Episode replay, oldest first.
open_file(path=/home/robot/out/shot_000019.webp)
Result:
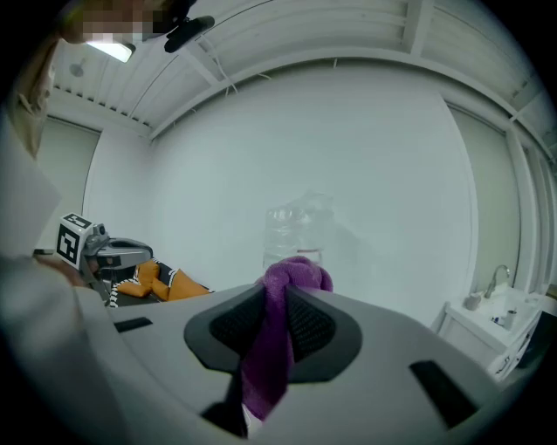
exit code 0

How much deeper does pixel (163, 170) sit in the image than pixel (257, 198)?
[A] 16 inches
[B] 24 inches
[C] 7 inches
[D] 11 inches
B
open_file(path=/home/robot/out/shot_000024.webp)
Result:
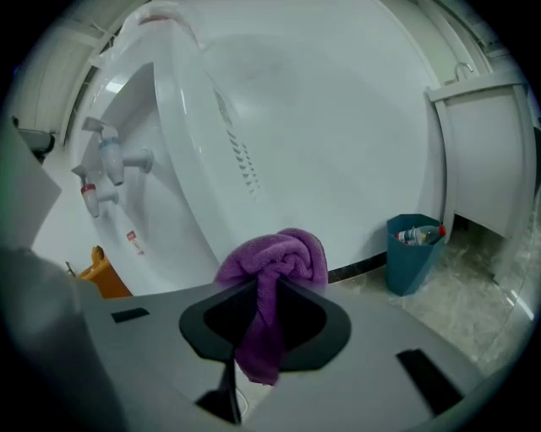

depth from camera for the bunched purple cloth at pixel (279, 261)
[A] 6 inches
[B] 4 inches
B
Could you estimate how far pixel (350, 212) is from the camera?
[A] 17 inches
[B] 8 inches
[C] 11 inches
A
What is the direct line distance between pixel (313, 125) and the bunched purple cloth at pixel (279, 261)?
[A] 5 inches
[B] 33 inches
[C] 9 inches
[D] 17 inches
D
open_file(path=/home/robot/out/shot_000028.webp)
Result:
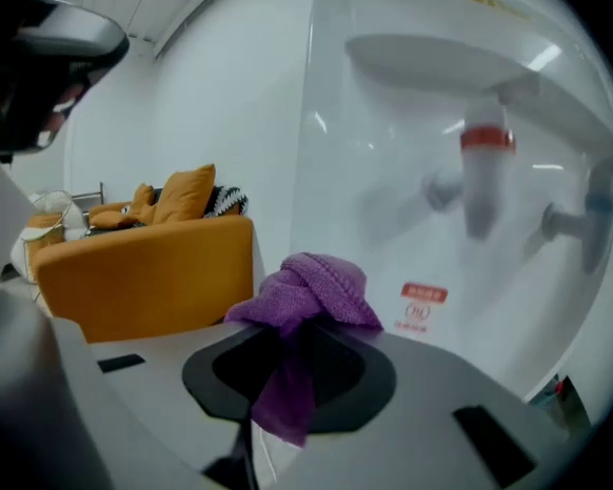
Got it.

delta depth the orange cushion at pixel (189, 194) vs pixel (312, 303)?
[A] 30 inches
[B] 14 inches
B
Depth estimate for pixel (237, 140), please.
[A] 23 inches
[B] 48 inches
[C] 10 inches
A
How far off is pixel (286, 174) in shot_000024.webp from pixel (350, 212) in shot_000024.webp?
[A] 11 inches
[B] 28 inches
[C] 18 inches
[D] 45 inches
A
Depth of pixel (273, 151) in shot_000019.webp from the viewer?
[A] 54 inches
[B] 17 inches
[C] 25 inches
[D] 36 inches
D
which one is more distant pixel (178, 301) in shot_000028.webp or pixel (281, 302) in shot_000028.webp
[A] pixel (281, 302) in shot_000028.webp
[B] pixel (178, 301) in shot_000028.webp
B
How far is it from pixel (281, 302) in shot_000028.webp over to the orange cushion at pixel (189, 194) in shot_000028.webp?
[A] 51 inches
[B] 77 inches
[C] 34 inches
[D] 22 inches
D
